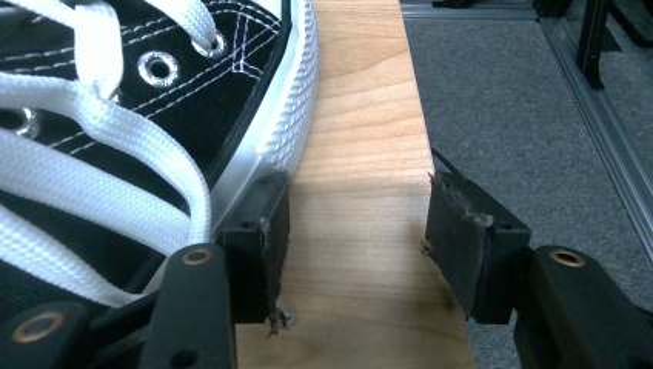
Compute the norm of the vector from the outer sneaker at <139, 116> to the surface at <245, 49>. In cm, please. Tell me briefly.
The Euclidean distance from the outer sneaker at <139, 116> to the surface at <245, 49> measures 4.0 cm.
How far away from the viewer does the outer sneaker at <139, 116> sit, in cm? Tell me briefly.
Relative to the camera, the outer sneaker at <139, 116> sits at a depth of 7.7 cm.
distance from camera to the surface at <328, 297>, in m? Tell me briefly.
The estimated depth of the surface at <328, 297> from the camera is 0.099 m.
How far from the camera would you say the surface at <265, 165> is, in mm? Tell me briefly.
Seen from the camera, the surface at <265, 165> lies at a depth of 99 mm.
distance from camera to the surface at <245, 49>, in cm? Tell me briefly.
Seen from the camera, the surface at <245, 49> lies at a depth of 10.1 cm.
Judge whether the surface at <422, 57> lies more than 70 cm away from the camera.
Yes
